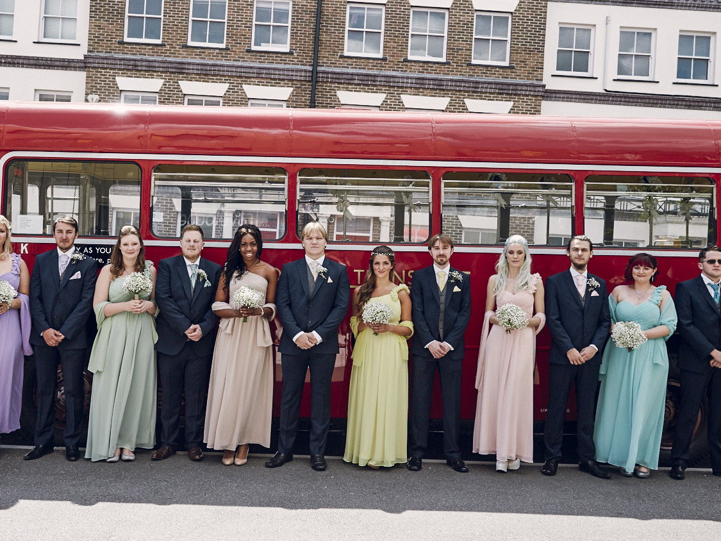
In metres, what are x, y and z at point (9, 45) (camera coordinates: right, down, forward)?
(-9.63, -6.19, 16.89)

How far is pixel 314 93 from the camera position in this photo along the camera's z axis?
55.1 feet

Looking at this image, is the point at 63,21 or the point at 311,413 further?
the point at 63,21

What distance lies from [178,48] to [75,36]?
126 inches

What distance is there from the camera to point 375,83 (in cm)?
1693

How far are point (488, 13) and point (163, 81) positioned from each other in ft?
29.2

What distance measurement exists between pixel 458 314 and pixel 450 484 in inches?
56.6

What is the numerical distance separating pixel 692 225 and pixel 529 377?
2142 millimetres

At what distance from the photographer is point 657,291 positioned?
5.77 meters

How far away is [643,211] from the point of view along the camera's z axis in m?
6.04

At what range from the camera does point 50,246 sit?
572cm

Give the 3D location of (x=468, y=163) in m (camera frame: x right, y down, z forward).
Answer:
(1.00, -0.99, 5.96)

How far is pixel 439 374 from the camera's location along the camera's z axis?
5.73 meters

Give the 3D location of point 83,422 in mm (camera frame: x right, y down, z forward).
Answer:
(-2596, 1428, 5803)

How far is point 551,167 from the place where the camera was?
19.7 feet

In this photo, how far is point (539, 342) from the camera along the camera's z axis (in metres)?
6.07

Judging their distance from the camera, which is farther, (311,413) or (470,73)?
(470,73)

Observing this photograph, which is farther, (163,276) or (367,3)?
(367,3)

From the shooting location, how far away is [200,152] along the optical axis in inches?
228

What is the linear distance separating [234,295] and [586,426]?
132 inches

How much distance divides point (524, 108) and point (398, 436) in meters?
13.7
